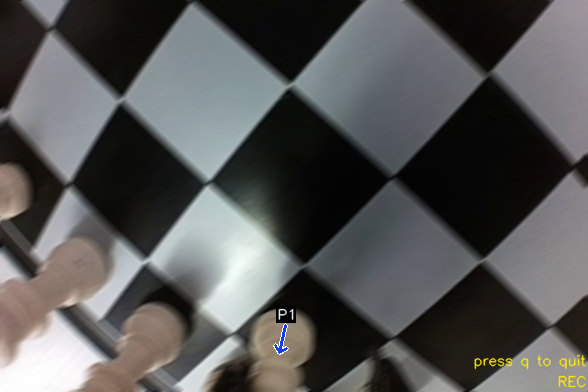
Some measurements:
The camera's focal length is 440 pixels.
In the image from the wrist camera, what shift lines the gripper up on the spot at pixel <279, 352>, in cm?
0.7 to the left, 0.0 up

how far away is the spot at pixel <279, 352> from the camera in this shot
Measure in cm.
10.1

